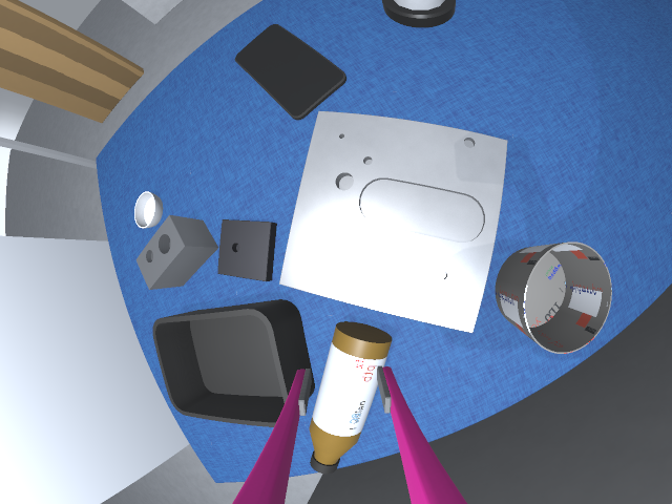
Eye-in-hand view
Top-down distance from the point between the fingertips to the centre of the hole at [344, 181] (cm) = 13.1
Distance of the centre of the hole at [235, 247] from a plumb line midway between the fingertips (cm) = 16.4
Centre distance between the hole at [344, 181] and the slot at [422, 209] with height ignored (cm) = 7.5
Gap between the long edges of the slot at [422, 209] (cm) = 4.4
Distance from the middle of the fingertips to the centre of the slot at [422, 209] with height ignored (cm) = 10.7
